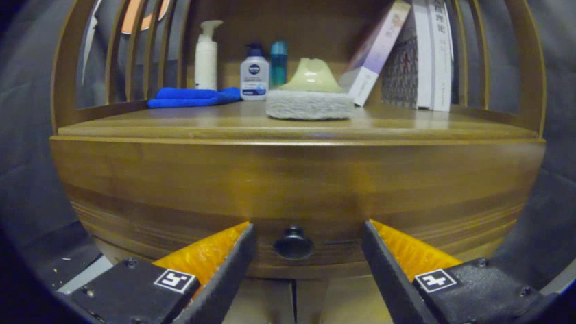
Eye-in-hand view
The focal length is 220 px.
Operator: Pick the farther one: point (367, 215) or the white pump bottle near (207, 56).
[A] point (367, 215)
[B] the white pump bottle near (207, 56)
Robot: [B] the white pump bottle near (207, 56)
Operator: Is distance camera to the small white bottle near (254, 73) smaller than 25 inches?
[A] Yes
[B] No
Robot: [A] Yes
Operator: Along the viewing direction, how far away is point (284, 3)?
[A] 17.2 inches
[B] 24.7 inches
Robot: [A] 17.2 inches
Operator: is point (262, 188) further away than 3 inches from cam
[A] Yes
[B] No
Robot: [A] Yes
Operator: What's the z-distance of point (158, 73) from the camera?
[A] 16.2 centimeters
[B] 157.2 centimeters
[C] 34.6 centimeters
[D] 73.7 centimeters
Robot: [C] 34.6 centimeters
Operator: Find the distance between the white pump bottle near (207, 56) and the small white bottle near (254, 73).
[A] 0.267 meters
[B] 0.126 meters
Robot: [B] 0.126 meters
